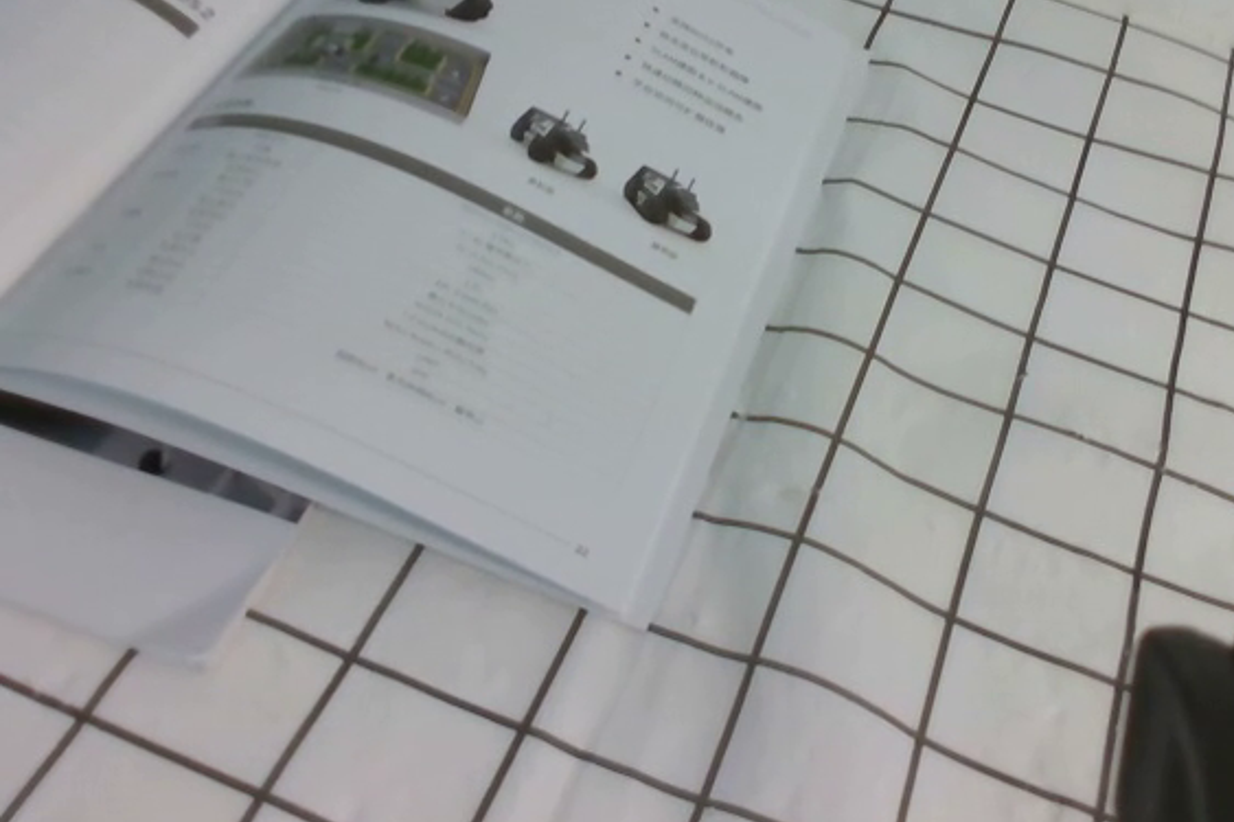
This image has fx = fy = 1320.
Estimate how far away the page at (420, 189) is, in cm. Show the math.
Real size ≈ 20.1 cm
Edge pixels: (195, 107), (761, 314)
Size in the image = √((761 - 195)² + (314 - 107)²) = 603 px
Depth = focal length × real size / size in the image = 1320 × 20.1 / 603 = 44.0 cm
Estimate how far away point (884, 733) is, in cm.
34.2
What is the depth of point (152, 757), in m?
0.32
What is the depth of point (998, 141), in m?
0.49
